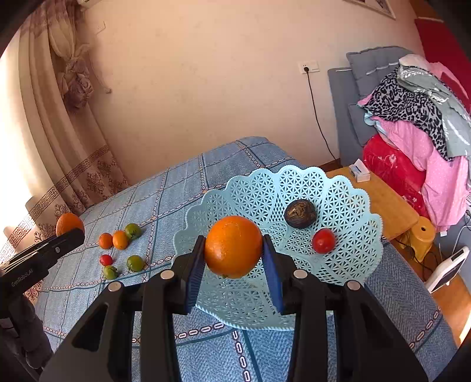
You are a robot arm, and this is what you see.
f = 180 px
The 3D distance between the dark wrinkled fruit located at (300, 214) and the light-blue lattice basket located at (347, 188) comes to 7 centimetres.
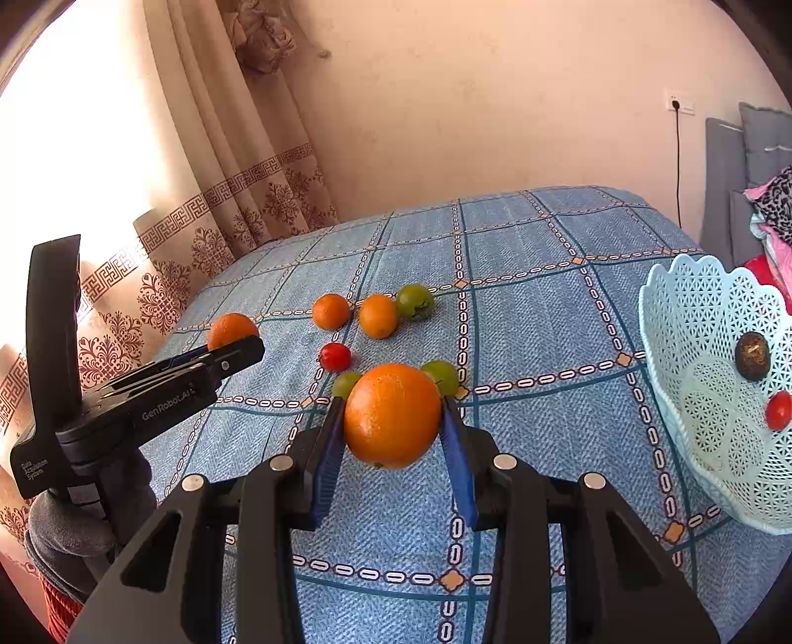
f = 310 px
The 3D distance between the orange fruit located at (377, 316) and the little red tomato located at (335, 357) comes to 5 centimetres.
